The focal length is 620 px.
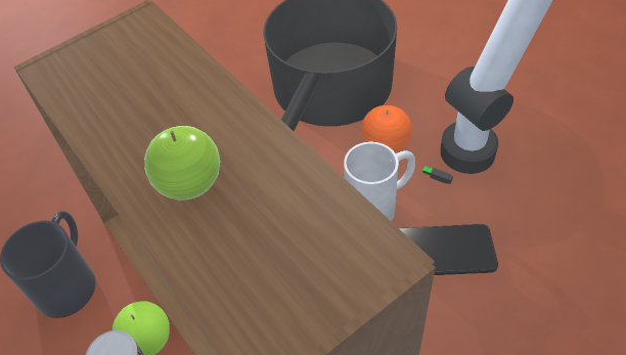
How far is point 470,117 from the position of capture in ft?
2.650

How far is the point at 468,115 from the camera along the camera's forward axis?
2.645ft

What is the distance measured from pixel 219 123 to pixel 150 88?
0.293 ft

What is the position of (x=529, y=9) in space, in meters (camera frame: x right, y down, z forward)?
(0.247, -0.192, 0.720)

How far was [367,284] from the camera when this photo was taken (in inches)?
18.33

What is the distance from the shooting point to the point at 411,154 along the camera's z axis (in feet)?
2.666

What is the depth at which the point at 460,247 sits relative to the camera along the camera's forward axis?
812 mm

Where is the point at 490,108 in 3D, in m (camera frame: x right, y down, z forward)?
(0.221, -0.086, 0.790)

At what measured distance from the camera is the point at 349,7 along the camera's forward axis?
1.011 m

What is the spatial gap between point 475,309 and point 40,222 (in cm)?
54.1

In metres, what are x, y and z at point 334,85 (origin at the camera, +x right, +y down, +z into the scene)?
(0.031, -0.131, 0.889)

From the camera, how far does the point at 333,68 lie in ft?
3.395

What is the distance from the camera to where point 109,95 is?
60.5cm

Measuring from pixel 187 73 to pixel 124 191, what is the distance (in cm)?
15.0

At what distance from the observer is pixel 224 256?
1.597ft
